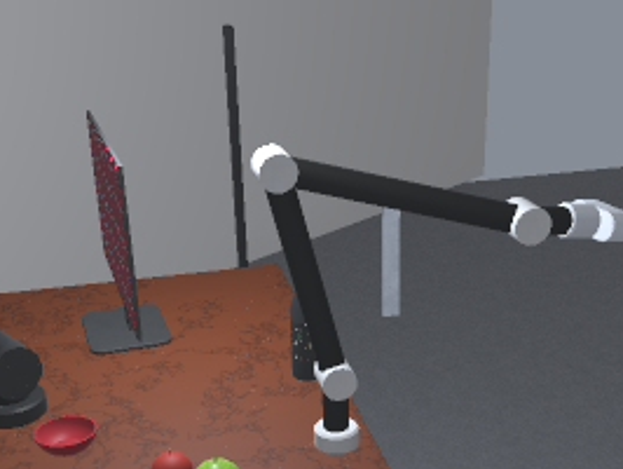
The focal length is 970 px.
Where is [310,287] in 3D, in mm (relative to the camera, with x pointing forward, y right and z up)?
(1441, -2, -79)

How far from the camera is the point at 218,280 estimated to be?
2.298 metres

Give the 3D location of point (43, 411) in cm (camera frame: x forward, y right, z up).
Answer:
(167.5, -47.8, -31.3)

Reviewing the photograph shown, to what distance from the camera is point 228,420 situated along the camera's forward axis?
1644 millimetres

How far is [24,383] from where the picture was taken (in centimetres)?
163.8

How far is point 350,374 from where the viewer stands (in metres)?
1.491

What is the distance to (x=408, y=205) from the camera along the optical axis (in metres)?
1.409

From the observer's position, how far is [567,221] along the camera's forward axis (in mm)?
1462

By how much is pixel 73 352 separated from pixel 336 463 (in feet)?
2.246

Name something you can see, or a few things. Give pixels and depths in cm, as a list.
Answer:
- bowl (66, 434): 159.5 cm
- monitor (113, 322): 204.8 cm

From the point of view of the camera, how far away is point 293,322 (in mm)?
1756

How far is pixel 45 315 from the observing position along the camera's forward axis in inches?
83.62

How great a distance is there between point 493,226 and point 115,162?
2.170 feet
